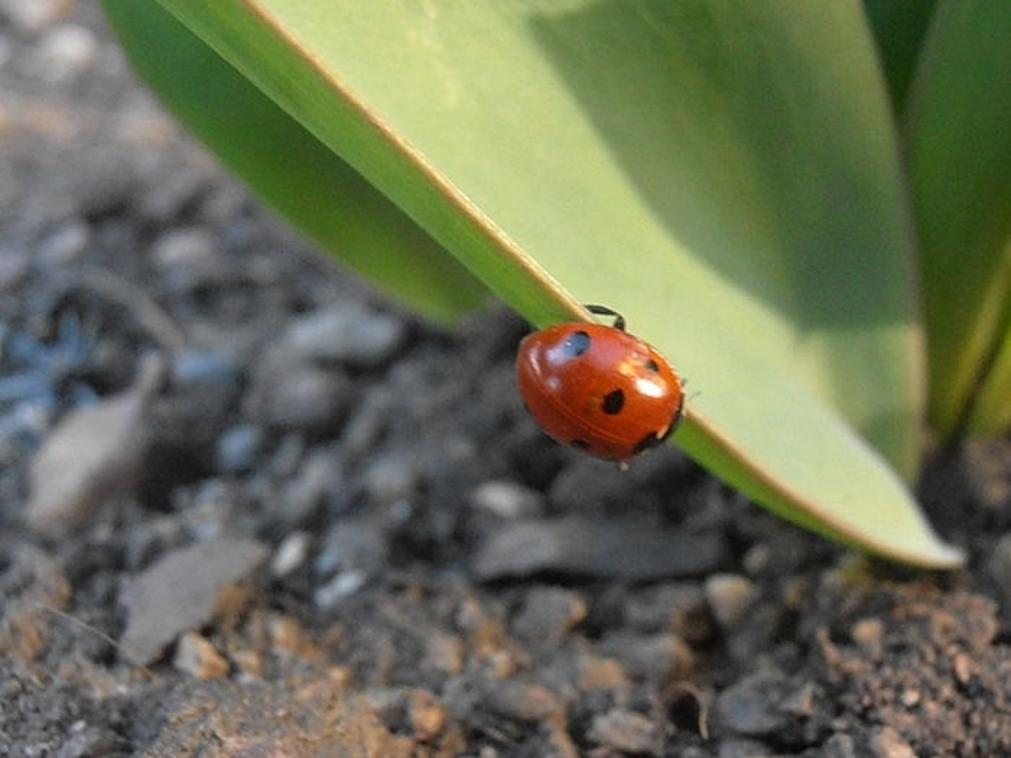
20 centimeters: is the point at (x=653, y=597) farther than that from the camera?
No
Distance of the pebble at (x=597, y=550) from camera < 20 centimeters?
Yes
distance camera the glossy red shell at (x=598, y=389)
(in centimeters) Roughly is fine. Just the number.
7
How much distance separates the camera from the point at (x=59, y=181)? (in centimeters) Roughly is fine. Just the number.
11
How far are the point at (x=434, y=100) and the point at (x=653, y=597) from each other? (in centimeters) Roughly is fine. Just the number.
3
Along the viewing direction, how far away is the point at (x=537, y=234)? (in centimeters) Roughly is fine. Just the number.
7
